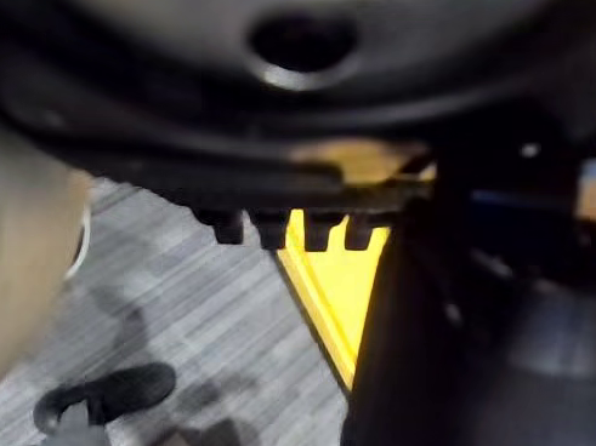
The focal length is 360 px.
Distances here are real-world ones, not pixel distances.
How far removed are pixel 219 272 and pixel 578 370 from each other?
62.4 centimetres

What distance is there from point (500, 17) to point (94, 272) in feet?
2.001

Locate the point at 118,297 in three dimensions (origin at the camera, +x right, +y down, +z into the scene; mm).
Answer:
(-285, 119, 564)

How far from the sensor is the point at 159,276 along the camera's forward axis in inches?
23.31

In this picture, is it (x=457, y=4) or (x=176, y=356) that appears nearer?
(x=457, y=4)

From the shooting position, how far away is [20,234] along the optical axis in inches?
3.36

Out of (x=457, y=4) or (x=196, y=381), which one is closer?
(x=457, y=4)

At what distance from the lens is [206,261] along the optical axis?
2.063ft

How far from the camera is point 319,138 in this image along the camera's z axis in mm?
55

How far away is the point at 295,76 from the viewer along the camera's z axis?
51 millimetres

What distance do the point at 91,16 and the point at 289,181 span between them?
3.4 centimetres

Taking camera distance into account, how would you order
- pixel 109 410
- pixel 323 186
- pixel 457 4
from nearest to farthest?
pixel 457 4
pixel 323 186
pixel 109 410

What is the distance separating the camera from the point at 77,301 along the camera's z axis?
538 mm

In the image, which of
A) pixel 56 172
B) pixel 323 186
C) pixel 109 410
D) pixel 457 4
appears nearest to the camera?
pixel 457 4

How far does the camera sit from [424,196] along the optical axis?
0.058 metres

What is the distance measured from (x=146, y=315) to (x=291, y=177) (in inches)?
23.66

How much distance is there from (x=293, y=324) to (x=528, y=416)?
71.9 cm

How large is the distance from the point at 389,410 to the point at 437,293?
2.0cm

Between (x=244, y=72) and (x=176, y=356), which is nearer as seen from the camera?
(x=244, y=72)

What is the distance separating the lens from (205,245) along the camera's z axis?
0.626 meters

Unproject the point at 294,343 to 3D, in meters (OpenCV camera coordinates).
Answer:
(-0.007, 0.258, 0.747)

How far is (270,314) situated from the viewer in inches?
27.80

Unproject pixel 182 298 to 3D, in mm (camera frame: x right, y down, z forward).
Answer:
(-199, 132, 613)
